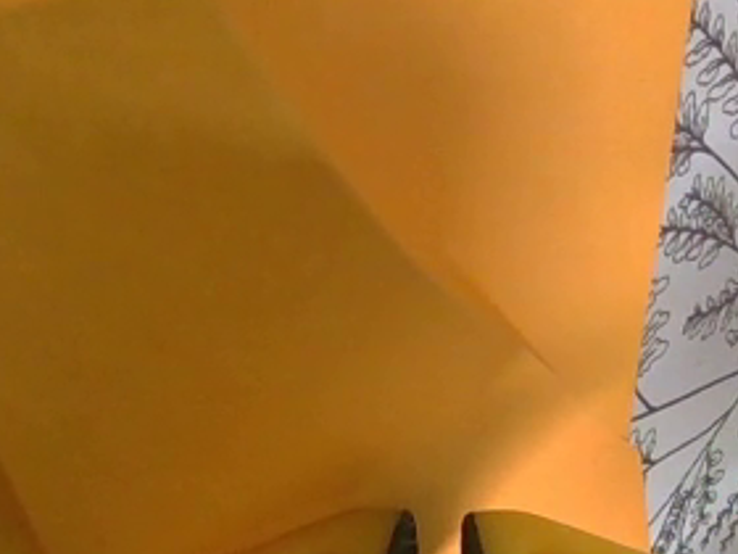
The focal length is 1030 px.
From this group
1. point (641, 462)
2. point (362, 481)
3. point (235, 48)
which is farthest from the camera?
point (641, 462)

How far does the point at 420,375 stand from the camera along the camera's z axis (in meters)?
0.091

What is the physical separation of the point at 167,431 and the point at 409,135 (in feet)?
0.093

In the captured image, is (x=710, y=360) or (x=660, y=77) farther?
(x=710, y=360)

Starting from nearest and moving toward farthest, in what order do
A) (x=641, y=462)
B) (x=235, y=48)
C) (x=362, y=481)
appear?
(x=235, y=48), (x=362, y=481), (x=641, y=462)

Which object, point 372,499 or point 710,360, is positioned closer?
point 372,499

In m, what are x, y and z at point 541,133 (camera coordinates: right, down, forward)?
(0.015, -0.013, 0.089)

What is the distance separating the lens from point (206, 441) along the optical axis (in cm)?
7.8

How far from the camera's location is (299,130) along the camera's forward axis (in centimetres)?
7.2

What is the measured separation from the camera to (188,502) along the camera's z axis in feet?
0.259

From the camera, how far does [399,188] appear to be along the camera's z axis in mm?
81

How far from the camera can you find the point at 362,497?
91 mm

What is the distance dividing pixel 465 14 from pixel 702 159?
0.144 ft

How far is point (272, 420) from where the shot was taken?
0.266 ft

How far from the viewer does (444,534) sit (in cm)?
10.1

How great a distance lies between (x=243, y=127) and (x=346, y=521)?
0.117 ft

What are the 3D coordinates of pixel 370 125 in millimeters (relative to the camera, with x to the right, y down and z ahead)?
(0, -11, 77)

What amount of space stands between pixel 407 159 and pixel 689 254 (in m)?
0.049

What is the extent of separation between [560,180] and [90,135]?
4.6 centimetres

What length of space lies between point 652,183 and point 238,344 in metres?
0.048

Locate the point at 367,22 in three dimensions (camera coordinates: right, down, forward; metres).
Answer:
(0.000, -0.018, 0.072)

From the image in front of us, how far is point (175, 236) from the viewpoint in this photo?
7.0 cm
